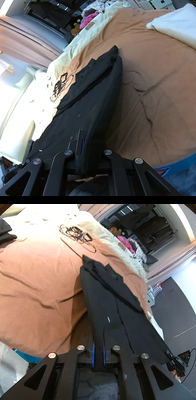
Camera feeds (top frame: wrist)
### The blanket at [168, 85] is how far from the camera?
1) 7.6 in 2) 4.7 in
1) 7.6 in

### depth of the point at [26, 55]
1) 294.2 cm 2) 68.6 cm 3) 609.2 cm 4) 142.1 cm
4) 142.1 cm

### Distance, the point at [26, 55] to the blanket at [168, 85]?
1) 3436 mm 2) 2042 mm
2) 2042 mm

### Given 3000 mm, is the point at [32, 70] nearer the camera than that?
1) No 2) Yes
2) Yes

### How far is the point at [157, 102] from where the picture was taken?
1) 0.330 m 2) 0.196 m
2) 0.196 m

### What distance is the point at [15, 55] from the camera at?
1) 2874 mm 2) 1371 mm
2) 1371 mm

